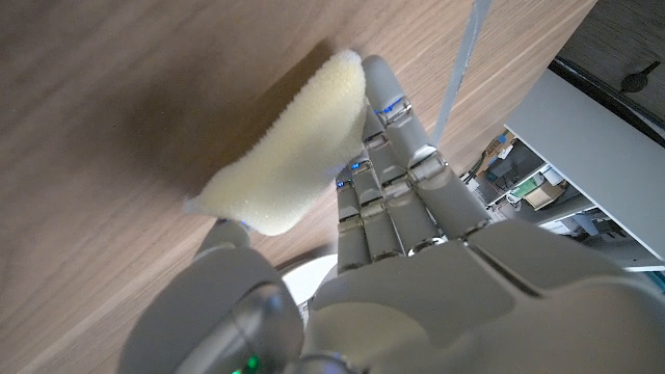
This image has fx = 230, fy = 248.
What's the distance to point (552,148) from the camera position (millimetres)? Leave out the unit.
1336
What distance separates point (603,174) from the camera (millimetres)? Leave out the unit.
1248
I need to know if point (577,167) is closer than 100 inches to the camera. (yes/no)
Yes
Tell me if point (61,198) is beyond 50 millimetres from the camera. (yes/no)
Yes
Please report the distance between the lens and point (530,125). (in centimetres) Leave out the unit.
139.7
